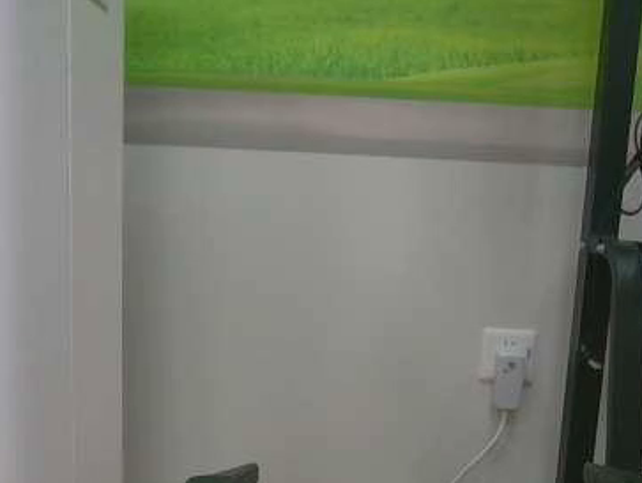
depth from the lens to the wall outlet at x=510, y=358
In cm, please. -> 104.5
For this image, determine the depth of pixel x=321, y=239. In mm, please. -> 1091
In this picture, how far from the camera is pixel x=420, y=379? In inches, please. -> 42.8
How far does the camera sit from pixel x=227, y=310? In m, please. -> 1.109
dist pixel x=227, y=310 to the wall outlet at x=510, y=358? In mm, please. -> 449
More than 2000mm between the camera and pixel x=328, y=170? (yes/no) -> No
